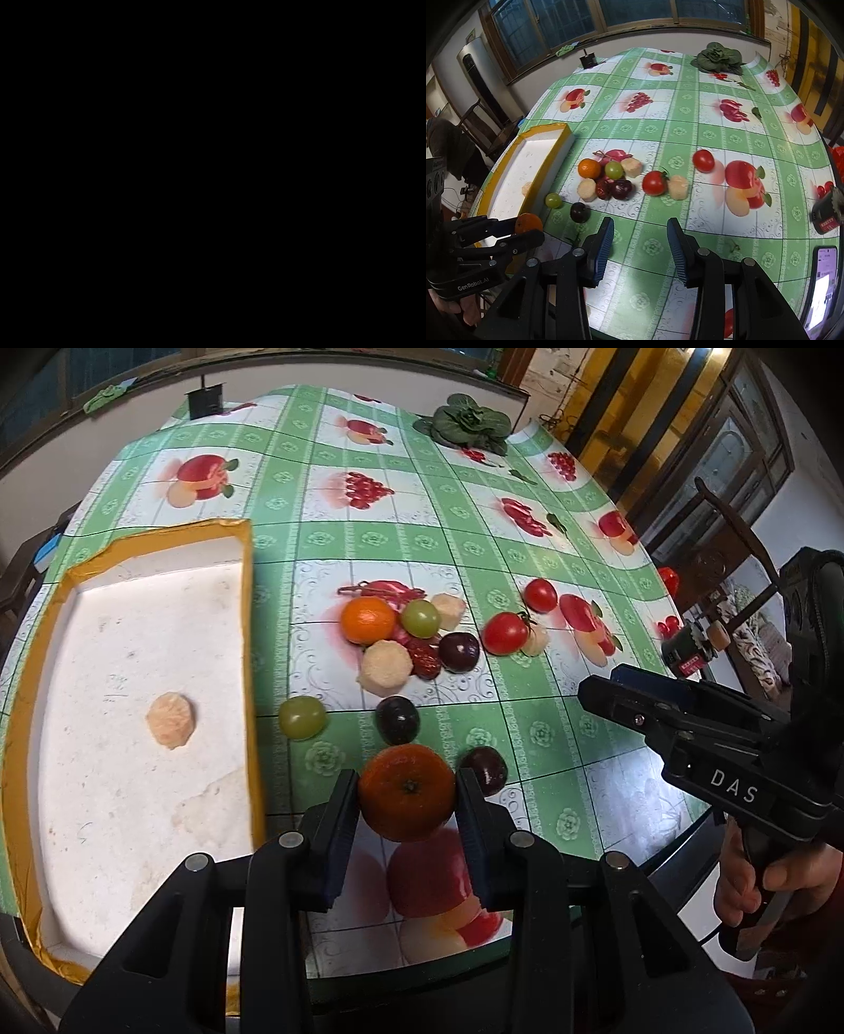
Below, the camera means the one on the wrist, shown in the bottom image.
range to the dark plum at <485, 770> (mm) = 172
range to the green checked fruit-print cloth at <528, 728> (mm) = 217
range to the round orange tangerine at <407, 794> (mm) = 102
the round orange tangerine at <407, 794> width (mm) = 33
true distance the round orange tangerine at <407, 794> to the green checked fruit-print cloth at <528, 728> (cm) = 14.4
